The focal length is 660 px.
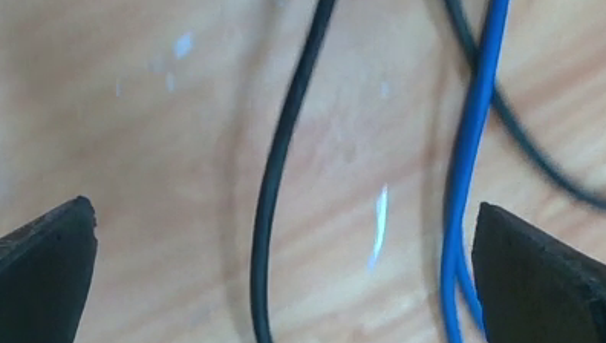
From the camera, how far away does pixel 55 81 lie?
0.711ft

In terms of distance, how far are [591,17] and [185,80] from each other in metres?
0.172

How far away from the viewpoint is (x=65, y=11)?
212mm

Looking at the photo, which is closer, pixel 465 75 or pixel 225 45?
pixel 225 45

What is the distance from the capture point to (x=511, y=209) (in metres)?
0.288

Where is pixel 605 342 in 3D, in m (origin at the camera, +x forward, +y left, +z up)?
(0.091, -0.041, -0.023)

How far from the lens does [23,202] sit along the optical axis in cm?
22.3

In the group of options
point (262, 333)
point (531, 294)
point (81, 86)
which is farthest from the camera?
point (262, 333)

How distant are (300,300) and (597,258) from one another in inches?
5.69

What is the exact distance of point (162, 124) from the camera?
0.232 m

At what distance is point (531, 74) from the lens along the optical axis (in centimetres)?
27.5

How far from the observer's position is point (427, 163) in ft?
0.884

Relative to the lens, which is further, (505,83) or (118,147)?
(505,83)

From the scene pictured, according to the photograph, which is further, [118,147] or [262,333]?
[262,333]

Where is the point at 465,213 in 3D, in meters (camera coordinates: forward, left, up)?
(0.281, -0.068, -0.017)

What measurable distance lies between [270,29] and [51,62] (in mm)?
76

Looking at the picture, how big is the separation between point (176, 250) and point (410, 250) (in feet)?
0.317

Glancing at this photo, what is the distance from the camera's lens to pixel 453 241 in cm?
27.8

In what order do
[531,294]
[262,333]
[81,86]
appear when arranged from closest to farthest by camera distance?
[531,294] < [81,86] < [262,333]

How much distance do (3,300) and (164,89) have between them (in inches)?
5.39

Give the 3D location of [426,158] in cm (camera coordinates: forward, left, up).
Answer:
(26.9, -4.9, 0.6)

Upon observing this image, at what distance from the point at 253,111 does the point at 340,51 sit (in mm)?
40

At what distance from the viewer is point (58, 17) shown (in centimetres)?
21.2
